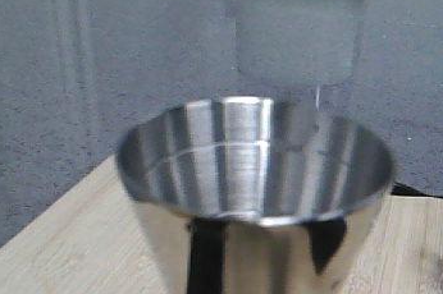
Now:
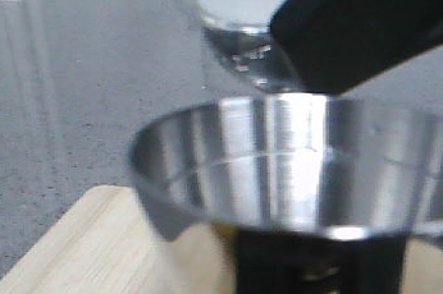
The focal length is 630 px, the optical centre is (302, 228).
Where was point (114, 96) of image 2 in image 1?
[148, 71]
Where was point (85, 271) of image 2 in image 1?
[109, 217]
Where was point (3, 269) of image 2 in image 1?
[37, 213]
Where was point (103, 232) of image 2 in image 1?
hidden
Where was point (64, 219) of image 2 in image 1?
[94, 173]
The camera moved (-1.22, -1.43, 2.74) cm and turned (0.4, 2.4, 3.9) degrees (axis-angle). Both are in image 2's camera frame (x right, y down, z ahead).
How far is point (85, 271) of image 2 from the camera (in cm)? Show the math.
In image 1: (109, 217)
Lens distortion: small
Corrected for the turn = (109, 217) rotated by (-0.4, -2.4, -3.9) degrees = (80, 236)
Shift in y = 236 - 271 = -35 px
Pixels from centre = 236 - 228 = 8 px
Depth = (focal length * move down - pixels from centre * move ahead) / shift = (630 * (-1.43) - 8 * 2.74) / (-35) = (-900.9 - 21.92) / (-35) = -922.82 / (-35) = 26.4 cm
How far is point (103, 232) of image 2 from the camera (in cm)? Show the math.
In image 1: hidden, so can't triangulate
Estimated depth ≈ 29.1 cm
